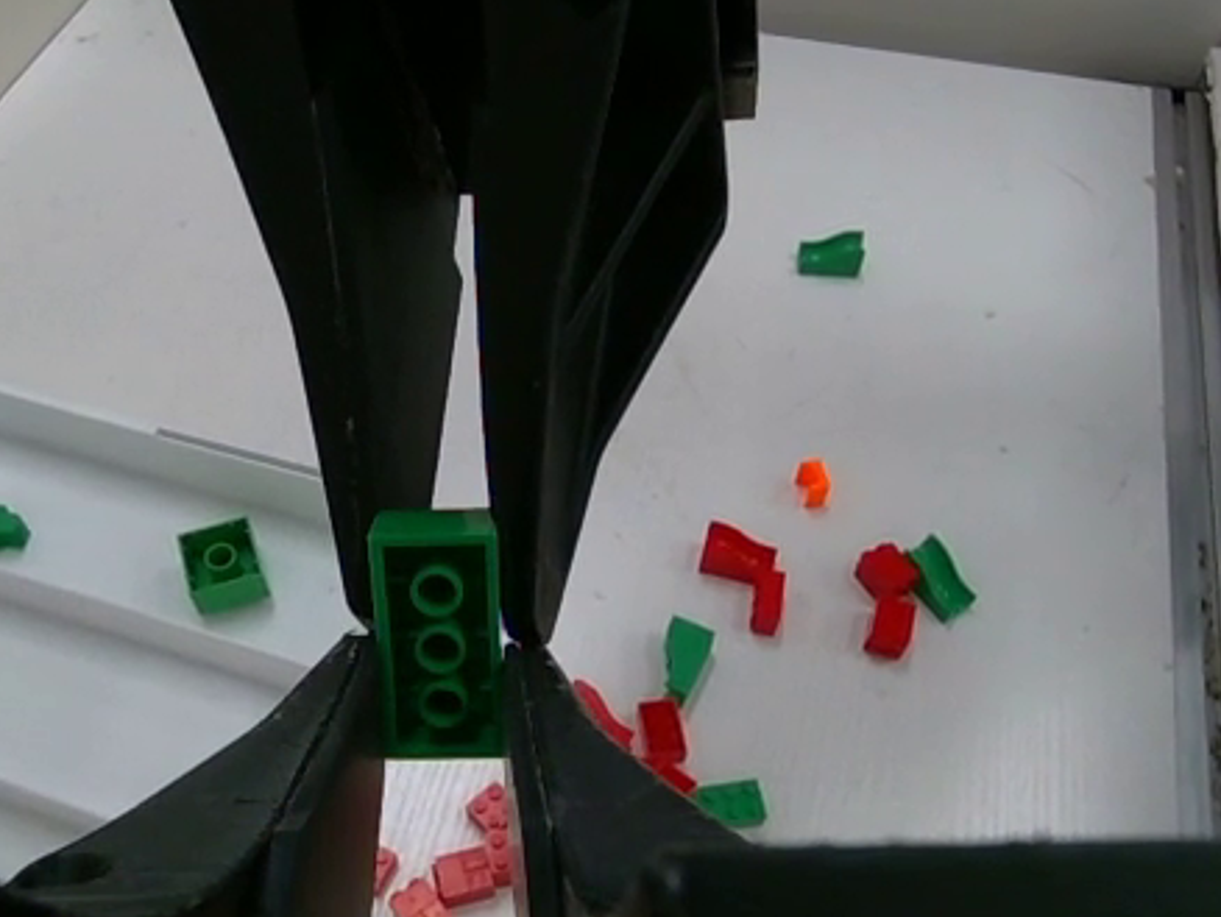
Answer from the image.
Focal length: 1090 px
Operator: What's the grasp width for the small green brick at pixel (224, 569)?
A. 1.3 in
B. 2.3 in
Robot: A
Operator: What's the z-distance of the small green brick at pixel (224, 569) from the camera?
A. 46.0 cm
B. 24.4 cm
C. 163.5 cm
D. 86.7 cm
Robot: A
